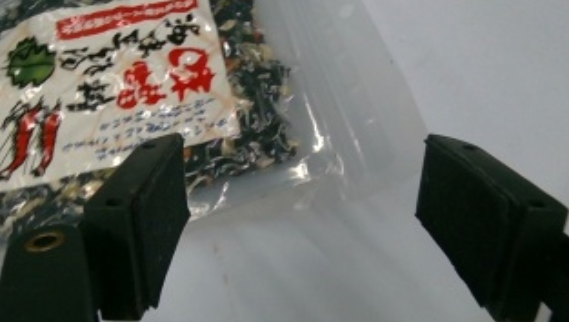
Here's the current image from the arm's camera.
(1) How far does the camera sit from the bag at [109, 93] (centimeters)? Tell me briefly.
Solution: Roughly 18.8 centimetres.
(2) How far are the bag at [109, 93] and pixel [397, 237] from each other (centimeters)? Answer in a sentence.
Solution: I get 15.3 centimetres.
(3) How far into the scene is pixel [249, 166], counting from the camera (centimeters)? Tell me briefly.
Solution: 18.6 centimetres or so.
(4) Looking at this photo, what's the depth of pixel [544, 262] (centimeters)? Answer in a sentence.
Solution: Pixel [544, 262] sits about 7.3 centimetres away.
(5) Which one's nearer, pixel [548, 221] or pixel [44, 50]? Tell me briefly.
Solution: Going with pixel [548, 221].
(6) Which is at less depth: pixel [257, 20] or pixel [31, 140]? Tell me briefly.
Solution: Should be pixel [31, 140].
